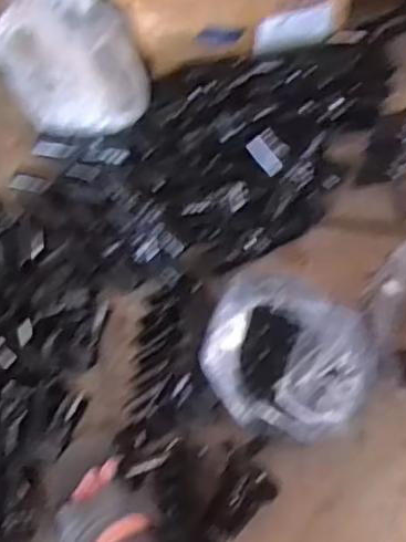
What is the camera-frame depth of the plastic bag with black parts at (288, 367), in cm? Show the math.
Edges: (210, 317), (365, 402)
Real size across the view ≈ 19.0 cm
Size in pixels = √((365 − 210)² + (402 − 317)²) = 177 px
Focal length ≈ 640 px
Depth = focal length × real size ÷ size in pixels = 640 × 19.0 ÷ 177 = 68.7 cm
